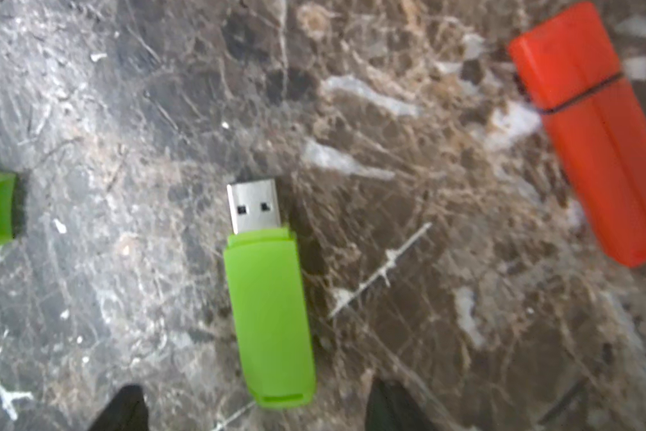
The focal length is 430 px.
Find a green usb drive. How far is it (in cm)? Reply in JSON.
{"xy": [259, 254], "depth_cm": 10.6}
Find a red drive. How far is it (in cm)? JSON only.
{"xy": [566, 61], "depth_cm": 9.3}
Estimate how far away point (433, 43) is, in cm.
10.3
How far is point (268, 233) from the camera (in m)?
0.11
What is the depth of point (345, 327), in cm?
11.4
